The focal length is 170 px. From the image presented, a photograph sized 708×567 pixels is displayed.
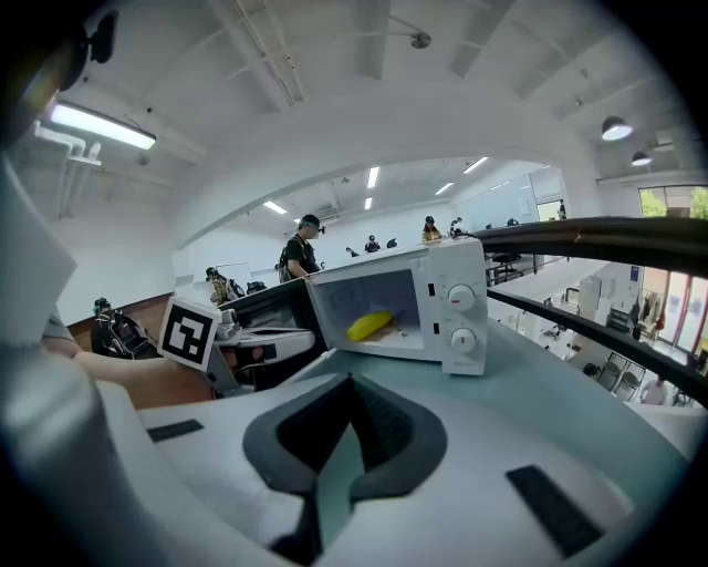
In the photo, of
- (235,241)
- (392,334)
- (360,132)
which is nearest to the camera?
(392,334)

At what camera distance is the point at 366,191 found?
443.2 cm

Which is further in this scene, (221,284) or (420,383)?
(221,284)

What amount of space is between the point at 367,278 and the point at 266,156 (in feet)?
7.57

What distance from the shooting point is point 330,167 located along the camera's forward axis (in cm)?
175.0

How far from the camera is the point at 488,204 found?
388.5cm

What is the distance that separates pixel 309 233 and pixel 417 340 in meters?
1.58

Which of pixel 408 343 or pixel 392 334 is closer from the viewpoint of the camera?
pixel 408 343

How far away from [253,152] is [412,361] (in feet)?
9.21

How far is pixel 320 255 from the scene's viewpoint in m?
5.14

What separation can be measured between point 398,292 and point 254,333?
500mm

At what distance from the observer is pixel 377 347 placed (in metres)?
0.41

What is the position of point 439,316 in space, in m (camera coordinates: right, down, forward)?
(0.143, 0.047, 0.261)

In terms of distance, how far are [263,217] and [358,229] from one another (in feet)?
9.61

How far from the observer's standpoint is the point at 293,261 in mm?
1417

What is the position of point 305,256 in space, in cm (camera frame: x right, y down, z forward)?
(-45.9, -30.1, 153.7)

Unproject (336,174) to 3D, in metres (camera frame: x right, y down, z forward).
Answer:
(-0.218, -1.423, 1.853)

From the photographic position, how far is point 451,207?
5.09 m

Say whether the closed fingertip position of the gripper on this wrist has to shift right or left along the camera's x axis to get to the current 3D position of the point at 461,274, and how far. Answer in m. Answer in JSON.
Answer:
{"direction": "right", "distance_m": 0.161}

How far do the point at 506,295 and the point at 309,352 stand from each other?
2.210 feet

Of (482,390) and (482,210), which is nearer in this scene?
(482,390)

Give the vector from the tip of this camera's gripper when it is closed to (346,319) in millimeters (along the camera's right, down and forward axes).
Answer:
(-19, 55, 460)

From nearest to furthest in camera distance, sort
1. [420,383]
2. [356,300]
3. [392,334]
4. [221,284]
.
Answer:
[420,383]
[392,334]
[356,300]
[221,284]

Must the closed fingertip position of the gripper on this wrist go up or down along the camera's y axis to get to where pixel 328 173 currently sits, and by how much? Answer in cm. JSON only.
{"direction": "up", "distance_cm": 144.4}

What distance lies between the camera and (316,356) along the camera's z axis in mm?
469

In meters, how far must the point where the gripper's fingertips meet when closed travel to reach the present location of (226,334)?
0.16

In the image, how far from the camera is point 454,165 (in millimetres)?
3602
